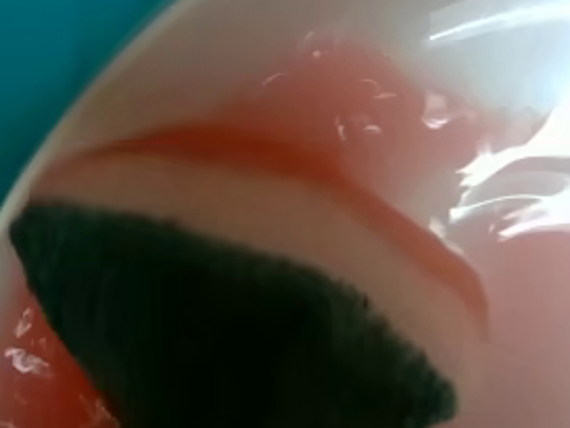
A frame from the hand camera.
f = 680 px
viewer distance to the spot at pixel 115,24	9.4 cm
viewer distance to the spot at pixel 239,17	9.0 cm
viewer distance to the spot at pixel 97,193	9.1 cm
viewer distance to the spot at pixel 297,339	8.5 cm
viewer distance to the spot at pixel 345,360	8.7 cm
